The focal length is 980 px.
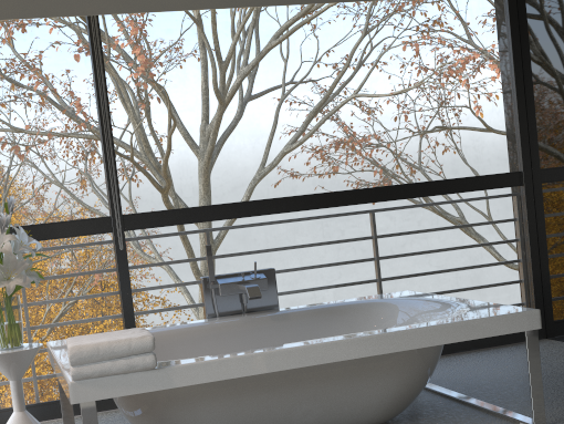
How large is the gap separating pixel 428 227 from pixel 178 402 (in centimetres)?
434

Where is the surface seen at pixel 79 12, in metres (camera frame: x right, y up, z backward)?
(-1.11, 1.08, -5.41)

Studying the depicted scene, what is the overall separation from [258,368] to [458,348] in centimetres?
266

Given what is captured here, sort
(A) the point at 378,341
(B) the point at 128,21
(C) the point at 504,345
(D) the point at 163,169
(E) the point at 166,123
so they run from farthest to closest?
(D) the point at 163,169, (B) the point at 128,21, (E) the point at 166,123, (C) the point at 504,345, (A) the point at 378,341

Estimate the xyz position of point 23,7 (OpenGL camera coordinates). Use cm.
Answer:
(-138, 109, -532)

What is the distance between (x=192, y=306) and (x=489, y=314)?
15.4 feet

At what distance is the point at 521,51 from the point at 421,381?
2737 millimetres

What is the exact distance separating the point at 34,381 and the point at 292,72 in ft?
11.3

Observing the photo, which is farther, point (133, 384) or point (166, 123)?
point (166, 123)

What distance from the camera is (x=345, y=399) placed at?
4.14 meters

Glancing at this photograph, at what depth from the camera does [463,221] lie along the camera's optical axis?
21.3 meters

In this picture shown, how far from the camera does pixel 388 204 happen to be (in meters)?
7.78

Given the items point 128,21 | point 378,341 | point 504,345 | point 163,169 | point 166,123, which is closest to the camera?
point 378,341

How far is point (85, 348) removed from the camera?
354 cm

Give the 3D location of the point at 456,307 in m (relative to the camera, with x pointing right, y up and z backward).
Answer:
(0.80, -0.44, -4.52)

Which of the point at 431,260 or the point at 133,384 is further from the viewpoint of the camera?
the point at 431,260

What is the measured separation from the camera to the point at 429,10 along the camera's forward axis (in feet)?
27.3

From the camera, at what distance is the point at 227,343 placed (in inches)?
191

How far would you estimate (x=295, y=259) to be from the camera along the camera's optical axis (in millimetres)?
7408

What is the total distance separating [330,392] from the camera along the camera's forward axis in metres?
4.10

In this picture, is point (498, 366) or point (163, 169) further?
point (163, 169)

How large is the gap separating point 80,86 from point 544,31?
3.34 meters

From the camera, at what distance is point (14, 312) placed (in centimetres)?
483
